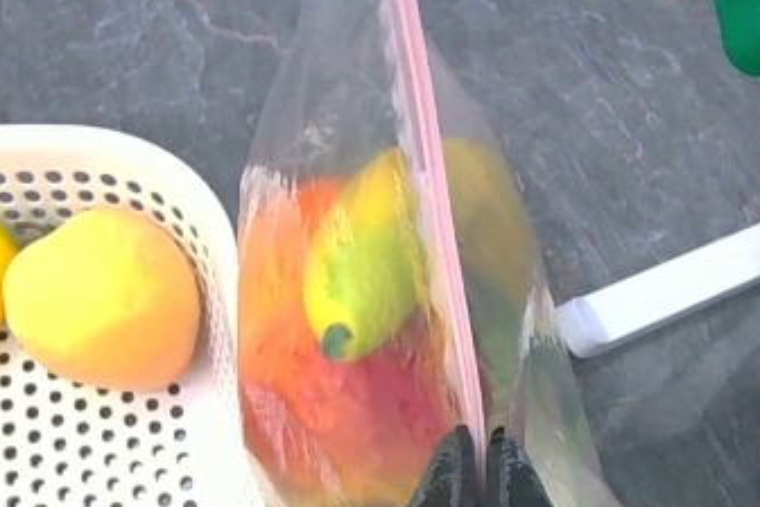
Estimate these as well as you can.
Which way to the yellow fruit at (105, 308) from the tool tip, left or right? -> Going by the photo, left.
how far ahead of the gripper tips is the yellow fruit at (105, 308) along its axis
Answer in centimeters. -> 17.1 cm or so.
